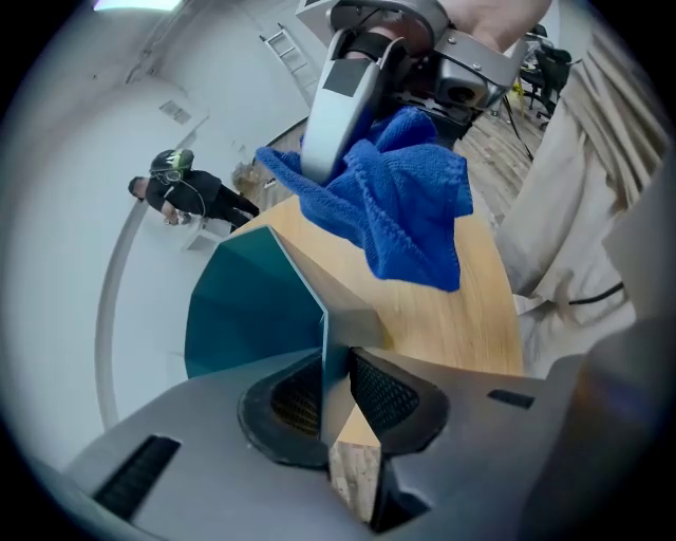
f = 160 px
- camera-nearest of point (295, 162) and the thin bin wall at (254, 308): point (295, 162)
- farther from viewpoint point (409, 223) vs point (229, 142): point (229, 142)
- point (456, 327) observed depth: 11 inches
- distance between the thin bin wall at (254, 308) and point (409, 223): 8 inches
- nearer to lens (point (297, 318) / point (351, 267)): point (297, 318)
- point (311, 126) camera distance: 4 inches
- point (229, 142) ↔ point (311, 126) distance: 164 inches
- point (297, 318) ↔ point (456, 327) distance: 13 inches
